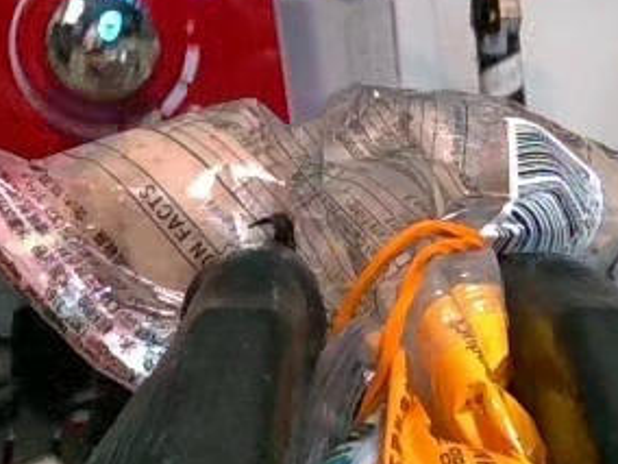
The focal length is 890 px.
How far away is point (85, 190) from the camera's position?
0.128 metres

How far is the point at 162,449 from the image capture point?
2.52 inches

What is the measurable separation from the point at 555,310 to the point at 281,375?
27 mm

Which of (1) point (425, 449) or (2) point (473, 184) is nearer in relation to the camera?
(1) point (425, 449)

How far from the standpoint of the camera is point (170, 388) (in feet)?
0.231

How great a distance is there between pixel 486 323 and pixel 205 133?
0.065 metres

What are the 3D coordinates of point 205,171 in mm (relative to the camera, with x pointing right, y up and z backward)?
(-14, 9, -127)

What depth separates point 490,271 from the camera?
0.092m

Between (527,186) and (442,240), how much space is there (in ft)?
0.057

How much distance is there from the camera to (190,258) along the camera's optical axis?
12.2 cm

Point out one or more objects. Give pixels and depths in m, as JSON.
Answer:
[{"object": "crumpled bag", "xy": [440, 436], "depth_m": 0.081}]

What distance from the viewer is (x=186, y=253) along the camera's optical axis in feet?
0.400

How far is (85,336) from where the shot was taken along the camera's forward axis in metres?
0.118

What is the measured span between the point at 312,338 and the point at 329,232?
2.7cm

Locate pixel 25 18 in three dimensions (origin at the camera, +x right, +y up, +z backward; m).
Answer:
(-0.115, 0.086, -0.360)

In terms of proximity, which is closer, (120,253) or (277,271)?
(277,271)

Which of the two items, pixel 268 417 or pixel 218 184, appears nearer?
pixel 268 417

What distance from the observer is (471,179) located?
11.0 centimetres
